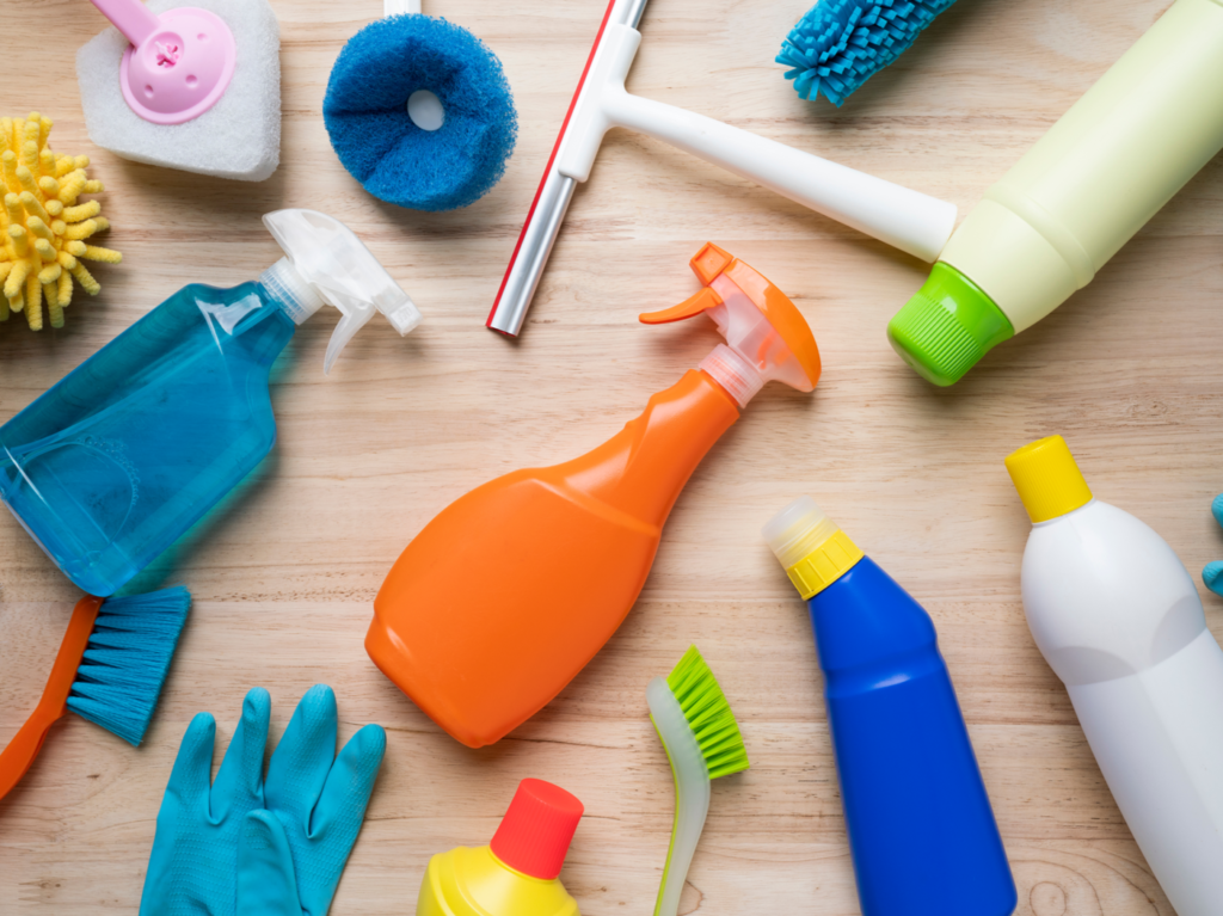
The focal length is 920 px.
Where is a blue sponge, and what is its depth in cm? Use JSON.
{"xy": [392, 128], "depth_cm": 43.8}
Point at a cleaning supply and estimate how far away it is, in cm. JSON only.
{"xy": [571, 527], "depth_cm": 42.7}
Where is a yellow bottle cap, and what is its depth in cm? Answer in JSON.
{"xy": [810, 547], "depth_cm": 42.3}
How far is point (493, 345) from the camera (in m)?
0.463
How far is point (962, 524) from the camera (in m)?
0.454
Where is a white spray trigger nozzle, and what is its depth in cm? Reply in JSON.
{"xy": [338, 276], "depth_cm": 43.1}
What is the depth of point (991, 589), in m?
0.454
